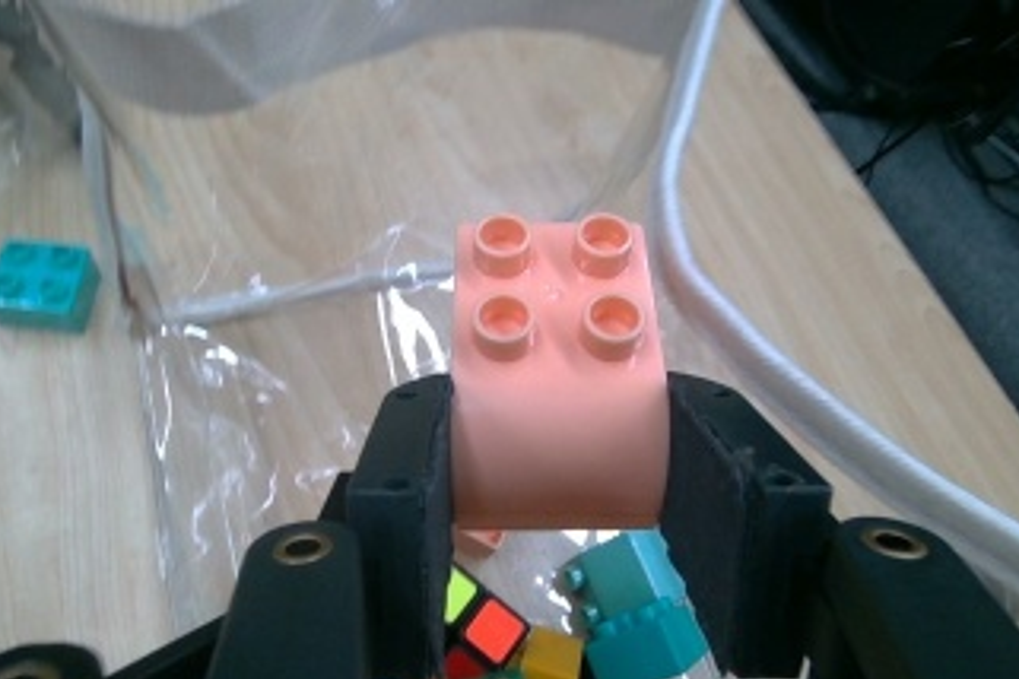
Measuring each object's horizontal distance from the right edge of the image, which is closer, the teal brick at pixel <46, 274> or the salmon-pink four-stud brick at pixel <560, 417>?

The salmon-pink four-stud brick.

Which of the teal brick at pixel <46, 274> or the salmon-pink four-stud brick at pixel <560, 417> would a wiper moving upward from the image's bottom border reach sooner?

The salmon-pink four-stud brick.

If the teal brick at pixel <46, 274> and the salmon-pink four-stud brick at pixel <560, 417> are sorted by x with reverse=False, which ends up last, the salmon-pink four-stud brick at pixel <560, 417> or the teal brick at pixel <46, 274>?

The salmon-pink four-stud brick.

Adding atmospheric haze in post, where far objects fade toward gray, which of the salmon-pink four-stud brick at pixel <560, 417> or the teal brick at pixel <46, 274> would fade more toward gray?

The teal brick.

